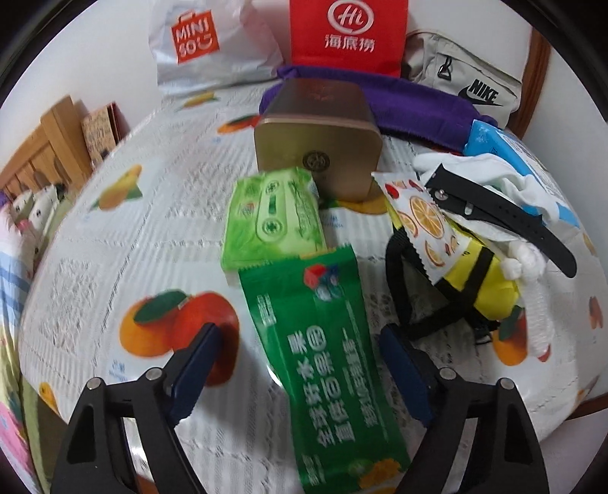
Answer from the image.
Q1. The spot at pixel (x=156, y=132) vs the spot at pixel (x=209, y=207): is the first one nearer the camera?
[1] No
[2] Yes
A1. 1

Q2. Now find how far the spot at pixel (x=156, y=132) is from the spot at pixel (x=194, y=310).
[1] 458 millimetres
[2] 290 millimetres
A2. 2

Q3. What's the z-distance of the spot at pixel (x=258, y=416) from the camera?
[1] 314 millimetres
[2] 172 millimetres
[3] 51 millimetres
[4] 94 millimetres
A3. 4

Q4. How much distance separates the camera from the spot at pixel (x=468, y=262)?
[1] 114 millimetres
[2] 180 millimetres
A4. 1

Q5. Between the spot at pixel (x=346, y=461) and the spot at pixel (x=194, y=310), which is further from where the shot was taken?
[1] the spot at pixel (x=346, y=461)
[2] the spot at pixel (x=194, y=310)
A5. 2

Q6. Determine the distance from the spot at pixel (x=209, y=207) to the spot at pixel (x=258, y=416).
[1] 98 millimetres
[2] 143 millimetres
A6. 2

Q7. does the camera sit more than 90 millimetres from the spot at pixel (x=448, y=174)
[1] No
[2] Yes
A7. 2

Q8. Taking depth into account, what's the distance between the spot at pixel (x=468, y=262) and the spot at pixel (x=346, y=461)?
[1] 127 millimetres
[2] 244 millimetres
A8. 1

